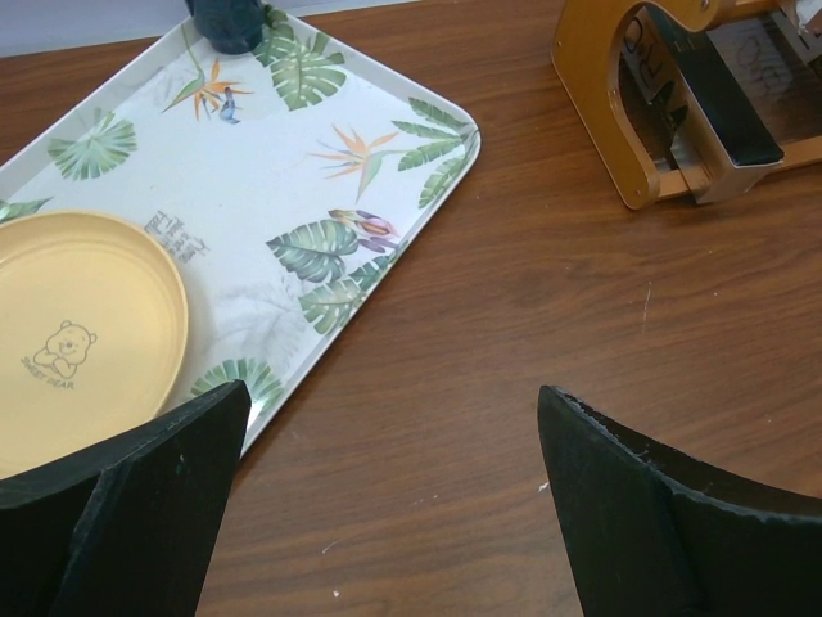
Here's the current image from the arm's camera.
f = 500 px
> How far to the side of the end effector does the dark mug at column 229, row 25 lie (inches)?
6.2 inches to the left.
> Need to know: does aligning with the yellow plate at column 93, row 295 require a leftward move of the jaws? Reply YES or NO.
YES.
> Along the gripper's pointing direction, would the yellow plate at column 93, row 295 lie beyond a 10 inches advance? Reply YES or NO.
NO.
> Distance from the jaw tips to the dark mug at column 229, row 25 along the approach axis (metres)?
0.403 metres.
